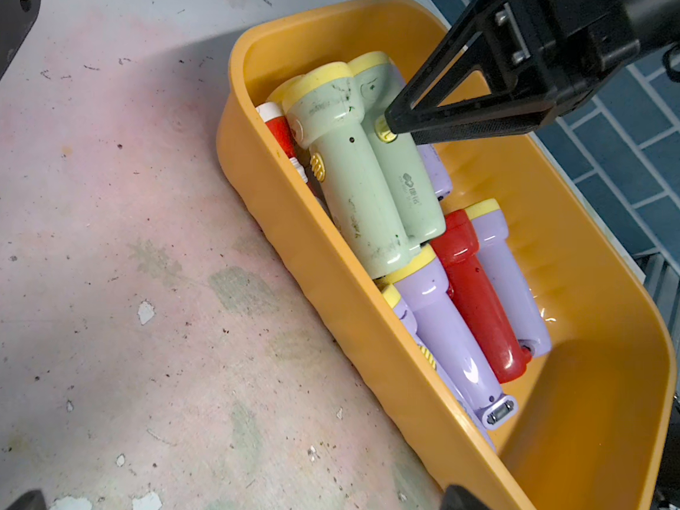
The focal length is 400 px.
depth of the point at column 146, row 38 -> 274mm
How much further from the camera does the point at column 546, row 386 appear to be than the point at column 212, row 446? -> 189mm
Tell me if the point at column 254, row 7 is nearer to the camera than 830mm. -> yes
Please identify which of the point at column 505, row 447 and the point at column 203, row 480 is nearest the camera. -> the point at column 203, row 480
